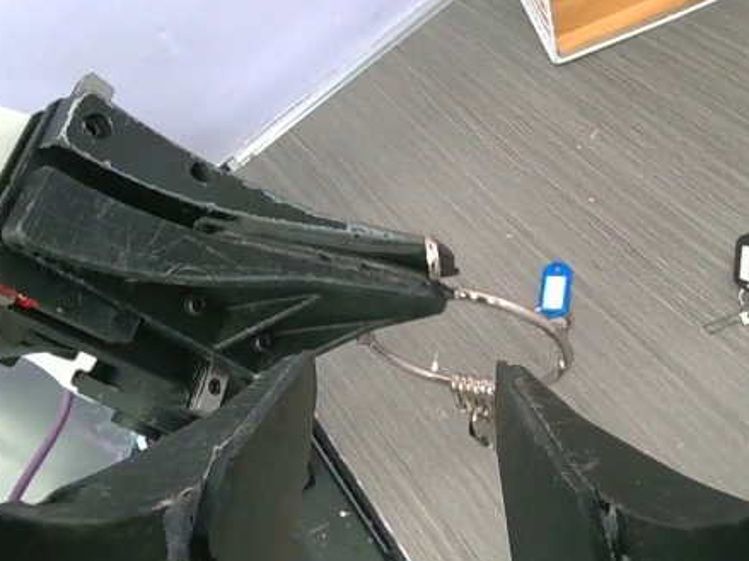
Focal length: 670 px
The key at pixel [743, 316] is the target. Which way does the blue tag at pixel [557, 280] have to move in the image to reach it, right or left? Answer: Right.
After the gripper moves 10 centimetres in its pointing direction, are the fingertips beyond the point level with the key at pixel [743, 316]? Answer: No.
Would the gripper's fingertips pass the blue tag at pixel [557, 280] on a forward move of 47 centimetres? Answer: Yes.
